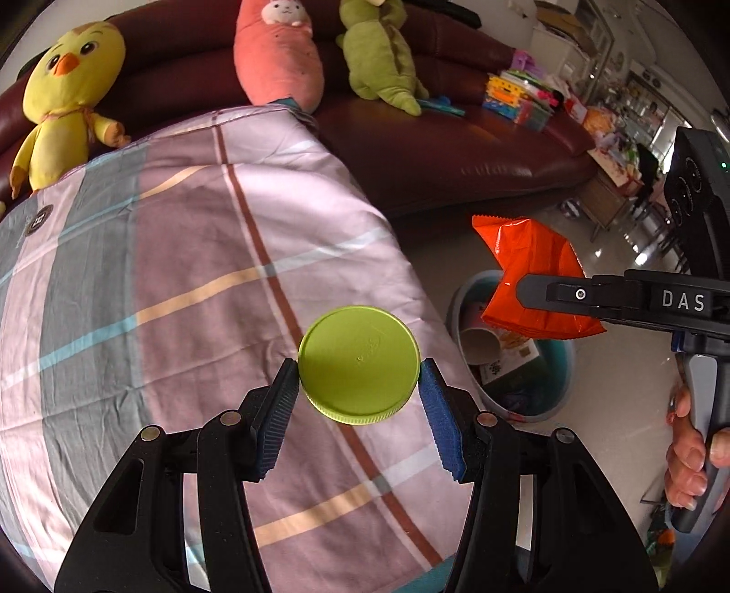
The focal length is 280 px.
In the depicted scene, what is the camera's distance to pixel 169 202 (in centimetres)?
28.5

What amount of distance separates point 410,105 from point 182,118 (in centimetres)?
64.4

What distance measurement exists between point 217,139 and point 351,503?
0.50m

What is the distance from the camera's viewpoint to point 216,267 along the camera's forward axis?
0.807 ft

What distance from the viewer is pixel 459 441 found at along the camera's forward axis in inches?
2.65

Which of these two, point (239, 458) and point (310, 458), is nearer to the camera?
point (239, 458)

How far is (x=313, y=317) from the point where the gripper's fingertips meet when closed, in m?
0.11

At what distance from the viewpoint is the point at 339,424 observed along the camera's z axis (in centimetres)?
19.0

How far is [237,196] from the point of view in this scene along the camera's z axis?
30.6 centimetres

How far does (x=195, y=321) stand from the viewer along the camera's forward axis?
214 mm

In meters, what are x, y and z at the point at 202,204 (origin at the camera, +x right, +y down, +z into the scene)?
(-0.186, -0.112, 0.290)

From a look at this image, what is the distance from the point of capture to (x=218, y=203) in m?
0.29

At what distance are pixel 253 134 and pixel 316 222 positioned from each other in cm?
22.1

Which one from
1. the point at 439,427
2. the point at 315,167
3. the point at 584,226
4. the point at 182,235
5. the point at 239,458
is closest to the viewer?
the point at 239,458

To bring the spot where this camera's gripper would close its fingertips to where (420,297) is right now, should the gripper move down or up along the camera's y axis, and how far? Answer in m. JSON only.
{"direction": "up", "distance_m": 0.034}

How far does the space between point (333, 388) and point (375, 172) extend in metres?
0.52

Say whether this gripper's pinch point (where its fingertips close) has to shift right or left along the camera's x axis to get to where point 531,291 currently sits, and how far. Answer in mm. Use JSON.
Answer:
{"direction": "right", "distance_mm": 94}

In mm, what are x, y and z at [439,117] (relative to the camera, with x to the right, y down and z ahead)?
(262, -562, 723)

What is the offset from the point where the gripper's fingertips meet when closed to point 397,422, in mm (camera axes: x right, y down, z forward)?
(31, 60, 65)

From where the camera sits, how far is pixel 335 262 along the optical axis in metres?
0.27

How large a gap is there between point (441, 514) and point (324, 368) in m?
0.16

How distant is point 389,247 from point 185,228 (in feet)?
0.75

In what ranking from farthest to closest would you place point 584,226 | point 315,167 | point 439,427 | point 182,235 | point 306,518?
1. point 584,226
2. point 315,167
3. point 182,235
4. point 306,518
5. point 439,427

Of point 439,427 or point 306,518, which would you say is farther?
point 306,518

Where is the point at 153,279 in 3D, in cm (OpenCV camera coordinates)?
(-20.4, -1.8, 22.8)

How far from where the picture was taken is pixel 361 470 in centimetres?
17.3

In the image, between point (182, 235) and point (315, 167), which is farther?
point (315, 167)
